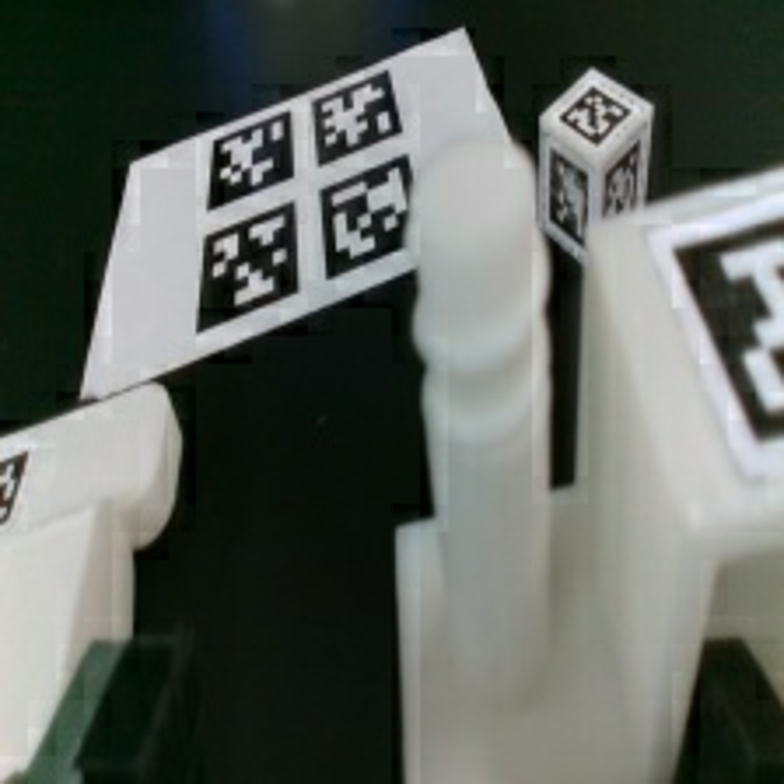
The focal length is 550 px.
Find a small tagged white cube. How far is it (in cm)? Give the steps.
Location: (593, 141)
Edges: (540, 162), (645, 170)
Apparent span = sqrt((645 - 540)**2 + (170 - 162)**2) = 105 px
Real span ~ 4.0 cm
Distance = focal length * real span / apparent span = 550 * 4.0 / 105 = 21.0 cm
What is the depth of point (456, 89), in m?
0.313
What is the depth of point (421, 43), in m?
0.347
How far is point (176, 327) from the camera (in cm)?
25.7
